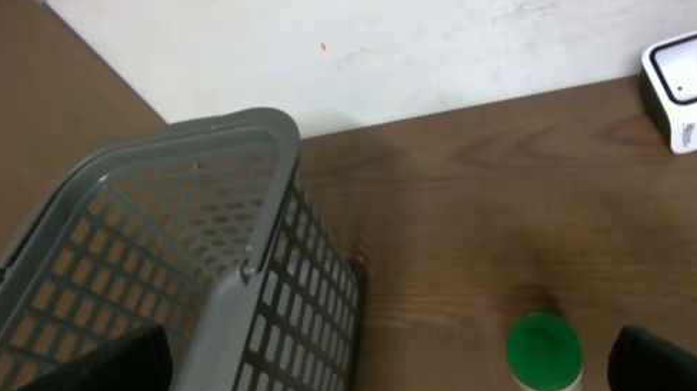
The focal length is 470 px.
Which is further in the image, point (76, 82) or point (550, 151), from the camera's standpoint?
point (76, 82)

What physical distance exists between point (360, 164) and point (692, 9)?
0.490 meters

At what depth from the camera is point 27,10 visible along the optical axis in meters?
0.658

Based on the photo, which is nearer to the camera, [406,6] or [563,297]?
[563,297]

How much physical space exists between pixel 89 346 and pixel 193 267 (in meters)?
0.155

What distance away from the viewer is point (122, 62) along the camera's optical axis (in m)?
0.758

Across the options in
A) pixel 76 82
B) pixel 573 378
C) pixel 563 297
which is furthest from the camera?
pixel 76 82

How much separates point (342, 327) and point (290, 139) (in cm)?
22.4

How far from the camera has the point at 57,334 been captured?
1.577 feet

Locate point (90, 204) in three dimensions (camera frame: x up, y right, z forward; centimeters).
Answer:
(-1.0, -27.7, 52.3)

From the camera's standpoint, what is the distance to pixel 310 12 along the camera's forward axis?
631 mm

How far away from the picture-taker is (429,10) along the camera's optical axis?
0.599 m

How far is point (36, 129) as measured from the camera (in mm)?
643

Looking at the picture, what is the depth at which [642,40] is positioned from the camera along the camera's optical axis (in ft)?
1.901

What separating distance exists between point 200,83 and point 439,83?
0.384 meters

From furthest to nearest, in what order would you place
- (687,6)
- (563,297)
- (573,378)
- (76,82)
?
(76,82)
(687,6)
(563,297)
(573,378)

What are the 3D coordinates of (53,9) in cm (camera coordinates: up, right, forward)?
(26.9, -42.4, 69.4)

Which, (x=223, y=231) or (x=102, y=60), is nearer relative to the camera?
(x=223, y=231)

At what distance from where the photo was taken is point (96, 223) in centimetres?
52.9

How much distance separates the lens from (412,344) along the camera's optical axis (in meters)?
0.539

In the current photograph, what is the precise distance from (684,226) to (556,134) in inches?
7.89

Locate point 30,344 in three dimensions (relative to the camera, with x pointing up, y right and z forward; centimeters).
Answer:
(-13.9, -29.5, 45.7)

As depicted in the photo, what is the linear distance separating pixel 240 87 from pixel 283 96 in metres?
0.070
